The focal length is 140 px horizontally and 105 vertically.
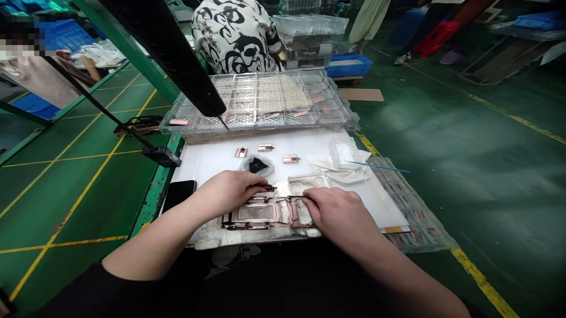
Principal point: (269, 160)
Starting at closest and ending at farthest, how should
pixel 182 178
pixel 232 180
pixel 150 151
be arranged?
pixel 232 180 → pixel 150 151 → pixel 182 178

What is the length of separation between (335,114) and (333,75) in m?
1.90

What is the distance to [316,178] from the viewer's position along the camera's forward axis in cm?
33.5

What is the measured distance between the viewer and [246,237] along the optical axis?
0.31 metres

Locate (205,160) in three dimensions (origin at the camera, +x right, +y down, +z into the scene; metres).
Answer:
(-0.211, -0.001, 0.458)

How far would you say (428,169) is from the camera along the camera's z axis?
124.9 cm

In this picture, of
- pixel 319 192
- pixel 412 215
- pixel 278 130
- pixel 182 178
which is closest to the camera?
pixel 319 192

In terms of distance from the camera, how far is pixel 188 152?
491mm

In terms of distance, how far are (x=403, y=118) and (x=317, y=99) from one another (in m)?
1.89

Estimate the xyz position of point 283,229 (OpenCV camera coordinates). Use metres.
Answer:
(0.031, 0.207, 0.314)

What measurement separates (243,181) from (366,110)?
2.12 m

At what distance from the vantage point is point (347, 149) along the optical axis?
43.0 cm

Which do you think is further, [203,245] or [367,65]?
[367,65]

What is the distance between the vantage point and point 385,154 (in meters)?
1.37

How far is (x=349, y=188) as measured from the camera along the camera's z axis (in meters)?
0.38

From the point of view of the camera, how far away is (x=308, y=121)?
39.9 cm

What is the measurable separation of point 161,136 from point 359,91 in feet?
7.45

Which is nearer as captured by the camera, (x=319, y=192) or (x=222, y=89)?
(x=319, y=192)

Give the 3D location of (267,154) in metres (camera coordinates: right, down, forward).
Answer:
(-0.006, -0.024, 0.452)

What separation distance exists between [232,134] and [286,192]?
0.32 m

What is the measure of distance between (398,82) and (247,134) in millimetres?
2690

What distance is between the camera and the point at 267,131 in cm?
52.7

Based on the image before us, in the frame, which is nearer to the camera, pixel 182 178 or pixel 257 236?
pixel 257 236
